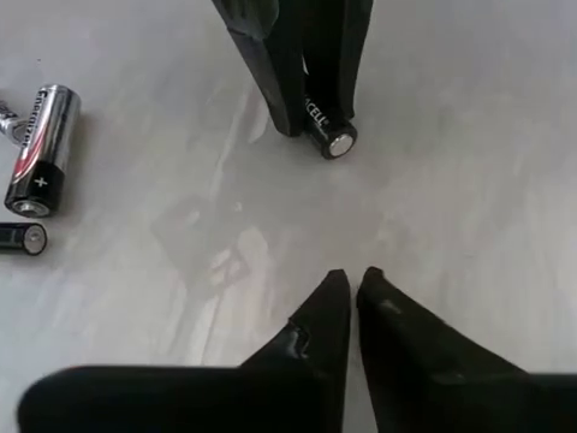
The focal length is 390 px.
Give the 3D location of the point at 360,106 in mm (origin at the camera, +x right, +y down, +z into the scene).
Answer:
(26, -40, 140)

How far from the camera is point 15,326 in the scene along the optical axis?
0.369 ft

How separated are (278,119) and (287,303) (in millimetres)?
62

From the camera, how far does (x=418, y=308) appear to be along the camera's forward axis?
7.7cm

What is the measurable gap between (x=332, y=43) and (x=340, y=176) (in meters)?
0.040

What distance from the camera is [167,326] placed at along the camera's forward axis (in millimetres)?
109

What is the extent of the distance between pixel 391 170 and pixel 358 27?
1.75 inches

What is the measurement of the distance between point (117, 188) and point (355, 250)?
3.19 inches

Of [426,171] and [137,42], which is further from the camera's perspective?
[137,42]

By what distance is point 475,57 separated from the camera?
148 millimetres

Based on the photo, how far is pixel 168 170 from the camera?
5.25 inches

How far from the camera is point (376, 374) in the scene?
77 mm

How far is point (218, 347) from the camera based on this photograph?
0.343 ft

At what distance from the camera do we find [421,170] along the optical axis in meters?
0.125

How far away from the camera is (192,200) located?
0.127 m

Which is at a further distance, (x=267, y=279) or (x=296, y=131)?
(x=296, y=131)

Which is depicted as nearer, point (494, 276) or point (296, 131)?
point (494, 276)

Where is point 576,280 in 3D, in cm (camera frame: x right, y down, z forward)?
(8.1, 1.8, 10.5)

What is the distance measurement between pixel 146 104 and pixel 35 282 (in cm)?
7.3

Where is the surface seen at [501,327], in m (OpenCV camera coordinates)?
(0.057, 0.030, 0.101)

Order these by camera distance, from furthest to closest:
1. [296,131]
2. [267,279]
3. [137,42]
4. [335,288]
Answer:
[137,42] → [296,131] → [267,279] → [335,288]

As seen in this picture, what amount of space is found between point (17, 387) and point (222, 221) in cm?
7.0

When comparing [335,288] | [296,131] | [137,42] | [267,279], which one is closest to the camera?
[335,288]
